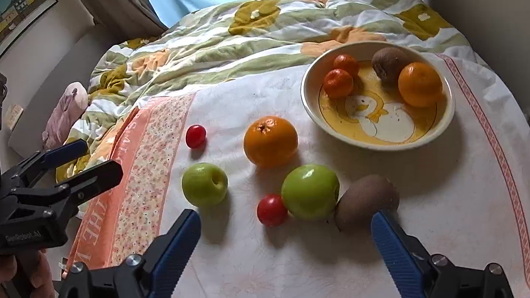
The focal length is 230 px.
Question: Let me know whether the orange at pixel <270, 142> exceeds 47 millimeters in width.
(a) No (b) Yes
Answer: (b)

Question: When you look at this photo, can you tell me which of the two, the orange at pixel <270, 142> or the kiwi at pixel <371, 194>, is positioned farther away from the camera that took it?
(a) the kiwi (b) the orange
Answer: (b)

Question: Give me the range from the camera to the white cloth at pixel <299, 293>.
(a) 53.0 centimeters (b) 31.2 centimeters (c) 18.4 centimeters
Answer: (c)

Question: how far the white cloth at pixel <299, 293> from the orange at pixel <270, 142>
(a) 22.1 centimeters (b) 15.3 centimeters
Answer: (b)

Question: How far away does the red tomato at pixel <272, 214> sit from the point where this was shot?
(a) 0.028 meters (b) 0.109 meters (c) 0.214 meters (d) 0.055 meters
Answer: (c)

